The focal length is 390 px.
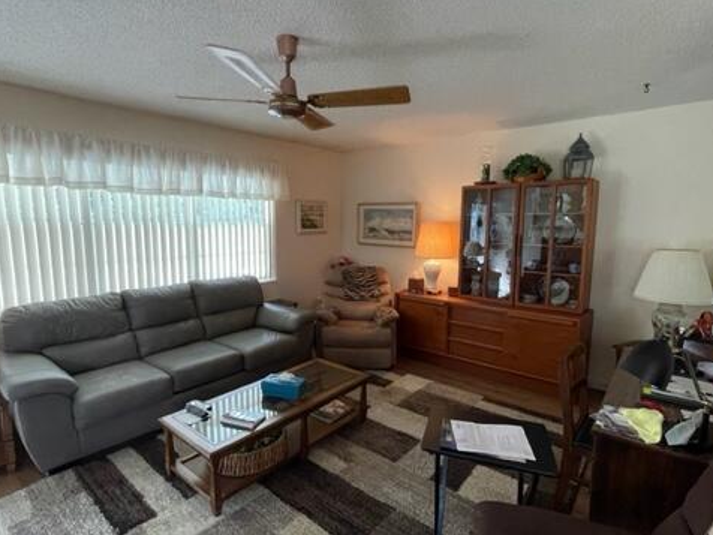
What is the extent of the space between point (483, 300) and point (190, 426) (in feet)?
8.90

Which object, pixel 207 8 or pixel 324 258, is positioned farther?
pixel 324 258

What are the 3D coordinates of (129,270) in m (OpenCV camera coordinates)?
(-1.93, 0.03, 3.31)

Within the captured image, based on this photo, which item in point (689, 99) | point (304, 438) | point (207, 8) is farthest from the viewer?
point (689, 99)

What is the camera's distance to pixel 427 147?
4.29 meters

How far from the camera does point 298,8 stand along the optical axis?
1639 millimetres

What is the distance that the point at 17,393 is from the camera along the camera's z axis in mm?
2031

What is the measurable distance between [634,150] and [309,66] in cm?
265

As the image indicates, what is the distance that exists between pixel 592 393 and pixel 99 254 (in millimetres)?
4280

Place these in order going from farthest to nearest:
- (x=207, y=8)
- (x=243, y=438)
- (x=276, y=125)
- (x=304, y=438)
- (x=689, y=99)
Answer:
(x=276, y=125), (x=689, y=99), (x=304, y=438), (x=243, y=438), (x=207, y=8)

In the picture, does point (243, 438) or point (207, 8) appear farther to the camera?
point (243, 438)

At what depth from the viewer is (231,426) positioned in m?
2.08

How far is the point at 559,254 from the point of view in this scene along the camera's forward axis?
3.38m

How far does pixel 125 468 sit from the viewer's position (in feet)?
7.46

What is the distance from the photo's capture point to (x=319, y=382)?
8.66 ft

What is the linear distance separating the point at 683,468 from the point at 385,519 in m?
1.26

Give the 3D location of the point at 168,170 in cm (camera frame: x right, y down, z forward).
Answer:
(-163, -84, 338)

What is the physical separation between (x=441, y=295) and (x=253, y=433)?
2518mm

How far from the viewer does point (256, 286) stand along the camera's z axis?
3.92 m

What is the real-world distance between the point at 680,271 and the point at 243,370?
10.2ft

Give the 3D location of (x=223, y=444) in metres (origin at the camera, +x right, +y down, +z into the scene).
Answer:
(-0.66, 0.88, 1.92)

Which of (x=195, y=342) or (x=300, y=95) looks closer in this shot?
(x=300, y=95)

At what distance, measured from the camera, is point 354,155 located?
4915 mm
